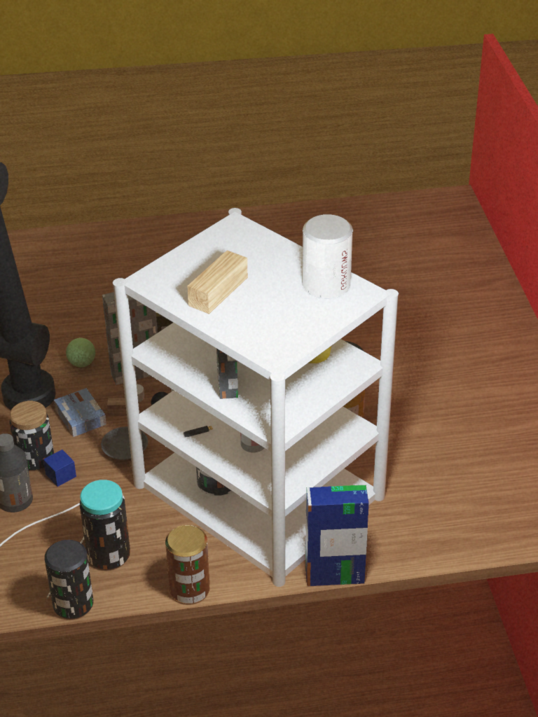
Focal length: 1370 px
How far apart, point to point, are point 354,523 and point 36,359?
1: 1.14 m 2: 0.43 m 3: 0.70 m
3

Compute the depth of the jar at 104,524 in camera coordinates.
1: 2.19 m 2: 0.63 m 3: 1.17 m
1

In this picture, how far from the camera is the block at 116,407?
1: 4.86 m 2: 9.30 m 3: 1.32 m 4: 2.54 m
4

